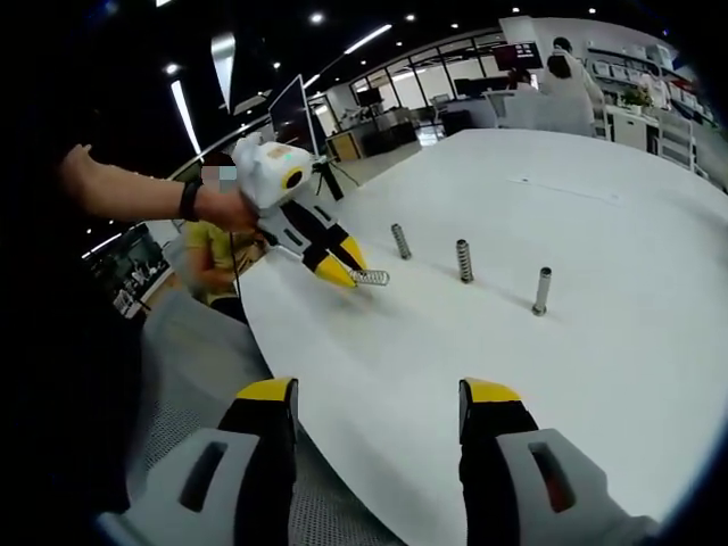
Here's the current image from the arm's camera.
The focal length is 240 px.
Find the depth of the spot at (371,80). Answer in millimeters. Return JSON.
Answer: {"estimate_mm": 4684}
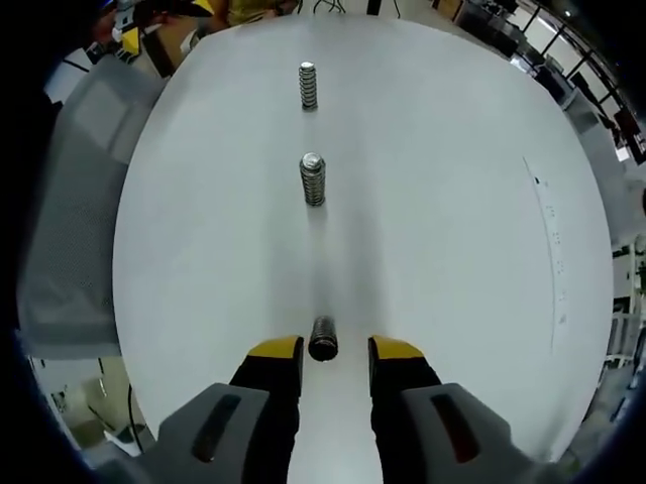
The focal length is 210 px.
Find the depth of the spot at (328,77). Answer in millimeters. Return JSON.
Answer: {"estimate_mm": 203}
